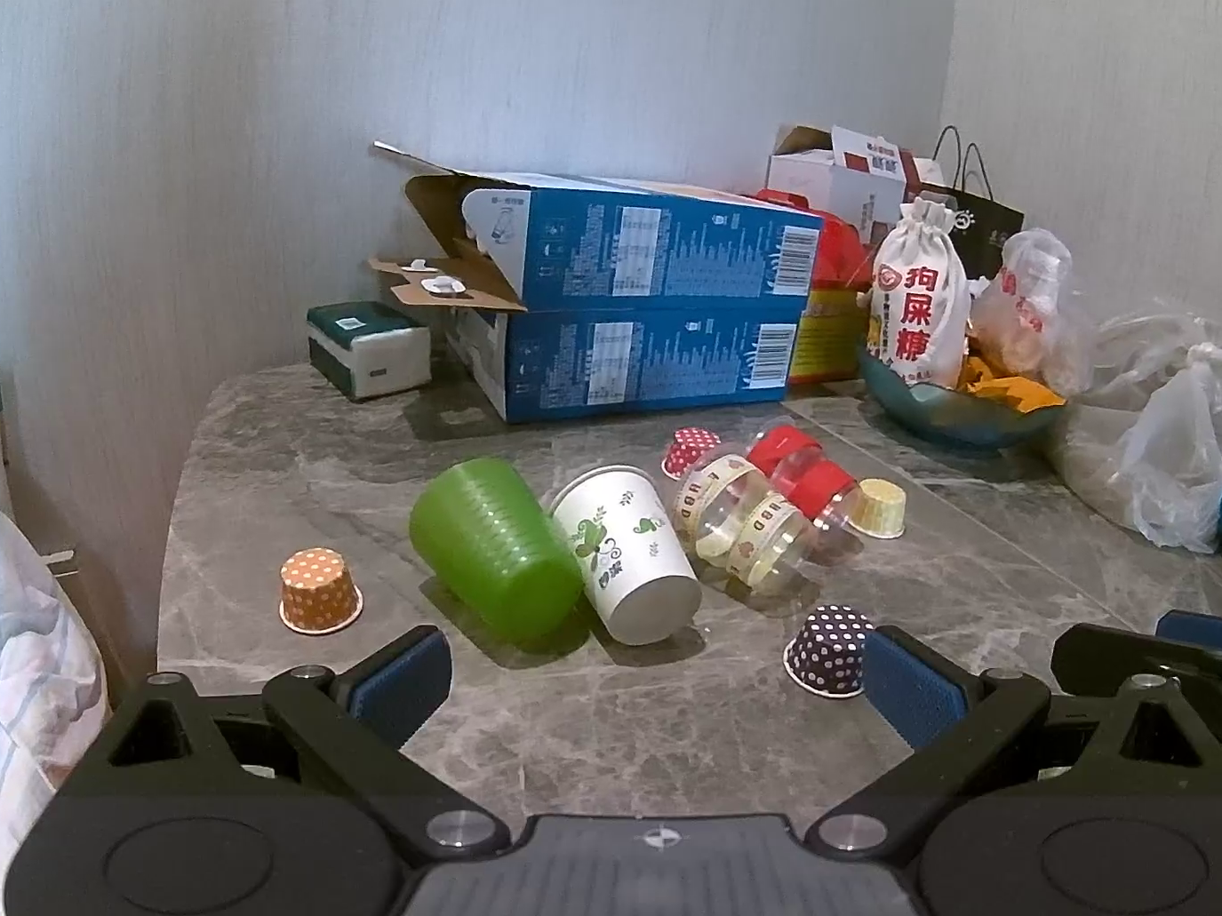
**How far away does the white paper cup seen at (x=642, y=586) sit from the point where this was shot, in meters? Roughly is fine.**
Approximately 0.31 m.

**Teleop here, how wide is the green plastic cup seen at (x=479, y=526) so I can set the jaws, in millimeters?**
Approximately 61 mm.

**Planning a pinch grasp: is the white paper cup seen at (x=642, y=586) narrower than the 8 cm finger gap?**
Yep.

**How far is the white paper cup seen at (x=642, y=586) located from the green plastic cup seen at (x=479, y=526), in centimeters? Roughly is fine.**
Approximately 8 cm.

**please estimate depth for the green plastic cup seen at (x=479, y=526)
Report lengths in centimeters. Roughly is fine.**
Approximately 32 cm.

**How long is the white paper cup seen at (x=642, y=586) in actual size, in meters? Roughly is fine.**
Approximately 0.10 m.

